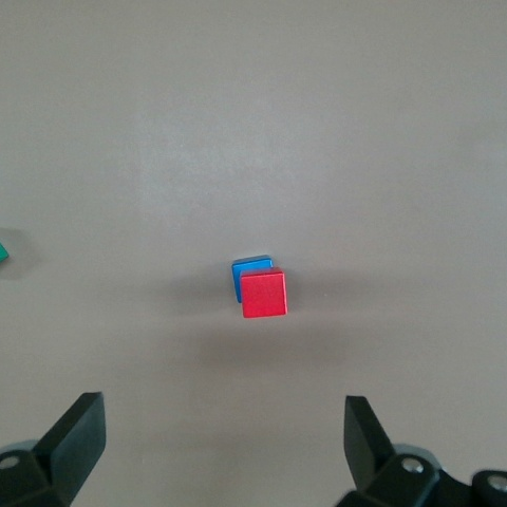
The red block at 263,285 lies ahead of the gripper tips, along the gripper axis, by 29 centimeters.
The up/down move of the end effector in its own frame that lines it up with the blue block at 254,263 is 1 centimeter up.
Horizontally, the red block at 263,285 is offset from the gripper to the right.
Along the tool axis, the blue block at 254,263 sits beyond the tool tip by 35 centimeters.
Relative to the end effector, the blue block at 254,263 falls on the right.
